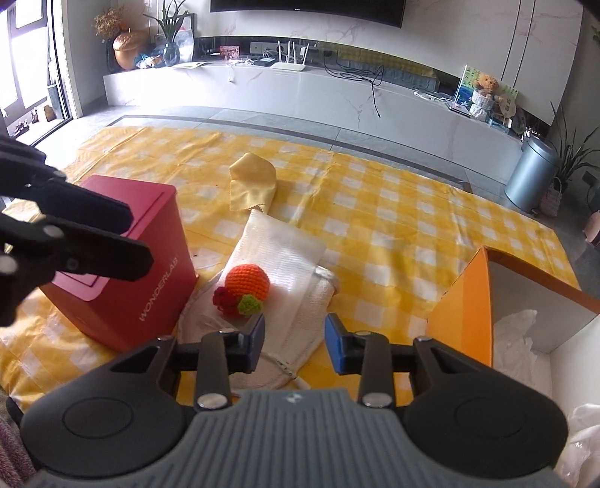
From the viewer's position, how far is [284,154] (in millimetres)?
467

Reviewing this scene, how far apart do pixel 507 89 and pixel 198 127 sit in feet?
6.149

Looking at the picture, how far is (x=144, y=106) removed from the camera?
1725 mm

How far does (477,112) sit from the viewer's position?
3.998 feet

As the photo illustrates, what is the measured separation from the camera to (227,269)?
0.267m

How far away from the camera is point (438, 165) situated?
1.350m

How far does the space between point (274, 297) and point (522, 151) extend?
1.685m

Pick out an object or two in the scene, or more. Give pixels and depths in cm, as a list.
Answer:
- orange crochet ball (248,283): 23.6 cm
- yellow checked tablecloth (394,225): 36.5 cm
- open orange box (465,300): 19.5 cm
- red cube box (150,291): 19.3 cm
- white cloth bag (285,252): 28.6 cm
- folded yellow cloth (253,184): 37.7 cm

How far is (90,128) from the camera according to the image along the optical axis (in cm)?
152.0

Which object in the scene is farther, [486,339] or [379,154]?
[379,154]

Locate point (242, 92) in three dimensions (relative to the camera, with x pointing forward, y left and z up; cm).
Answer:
(152.4, 33.8, 99.3)

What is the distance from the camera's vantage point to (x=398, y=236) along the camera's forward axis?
35.1 cm

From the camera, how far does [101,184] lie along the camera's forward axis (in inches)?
8.06

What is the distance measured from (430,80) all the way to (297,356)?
5.882 feet

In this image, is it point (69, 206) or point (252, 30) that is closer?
point (69, 206)

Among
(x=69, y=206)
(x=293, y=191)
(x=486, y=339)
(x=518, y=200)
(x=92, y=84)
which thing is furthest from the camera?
(x=92, y=84)

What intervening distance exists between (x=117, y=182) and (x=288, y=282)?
0.603 feet

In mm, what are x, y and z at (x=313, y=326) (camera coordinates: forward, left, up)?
(249, -15, -67)
